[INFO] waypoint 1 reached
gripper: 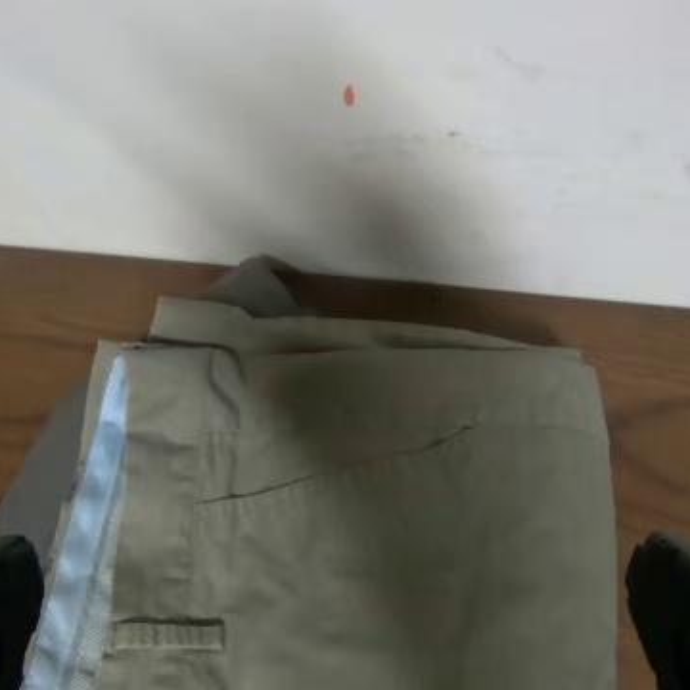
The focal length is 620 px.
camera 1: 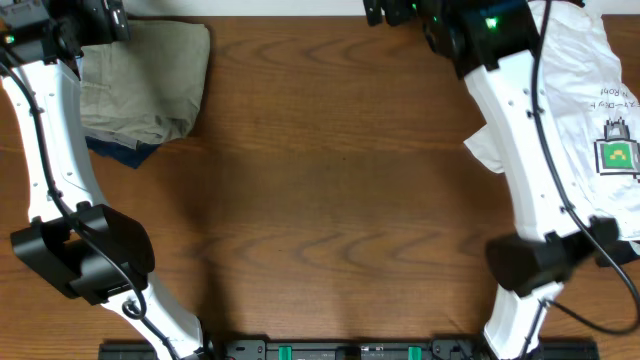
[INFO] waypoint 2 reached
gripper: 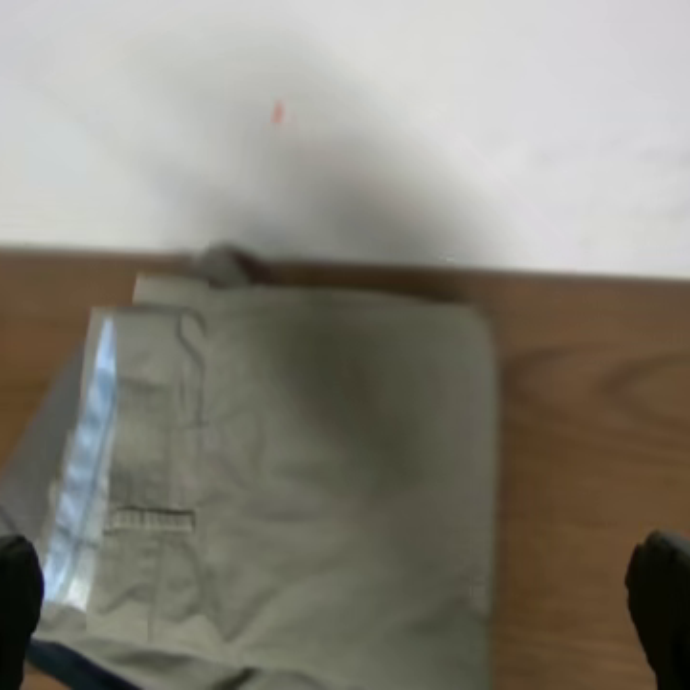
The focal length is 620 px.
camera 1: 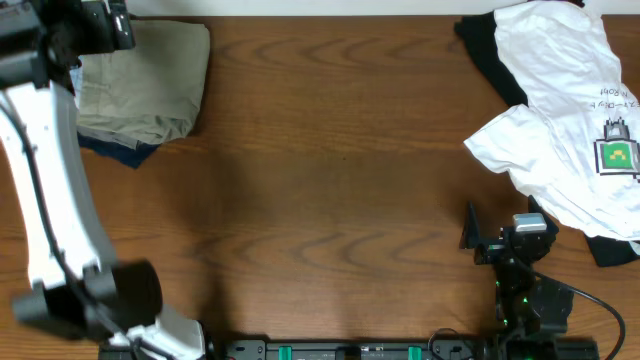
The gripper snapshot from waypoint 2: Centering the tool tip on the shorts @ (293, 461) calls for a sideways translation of 2.8 centimeters to the left.
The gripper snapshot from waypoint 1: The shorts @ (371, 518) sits 21.7 centimeters from the gripper's fingertips.
